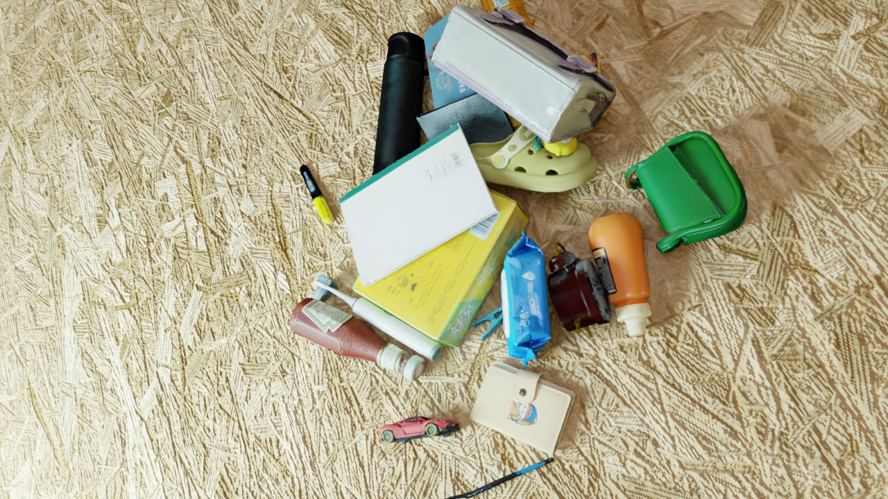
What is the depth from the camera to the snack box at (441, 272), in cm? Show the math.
Opposite edges: (491, 191), (410, 326)
Physical span parallel to the image plane ≈ 21.6 cm
Span in the image = √((491 − 410)² + (326 − 191)²) = 157 px
Focal length ≈ 640 px
Depth = focal length × physical span ÷ span in the image = 640 × 21.6 ÷ 157 = 88.1 cm
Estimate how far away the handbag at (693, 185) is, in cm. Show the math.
Opposite edges: (674, 137), (722, 235)
Physical span parallel to the image plane ≈ 13.3 cm
Span in the image = √((722 − 674)² + (235 − 137)²) = 109 px
Depth = focal length × physical span ÷ span in the image = 640 × 13.3 ÷ 109 = 78.1 cm
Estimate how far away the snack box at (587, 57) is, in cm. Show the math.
Opposite edges: (509, 118), (599, 59)
Physical span parallel to the image plane ≈ 15.1 cm
Span in the image = √((599 − 509)² + (118 − 59)²) = 108 px
Depth = focal length × physical span ÷ span in the image = 640 × 15.1 ÷ 108 = 89.5 cm
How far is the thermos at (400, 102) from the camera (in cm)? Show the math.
Opposite edges: (405, 31), (392, 164)
Physical span parallel to the image plane ≈ 20.2 cm
Span in the image = √((405 − 392)² + (164 − 31)²) = 134 px
Depth = focal length × physical span ÷ span in the image = 640 × 20.2 ÷ 134 = 96.5 cm
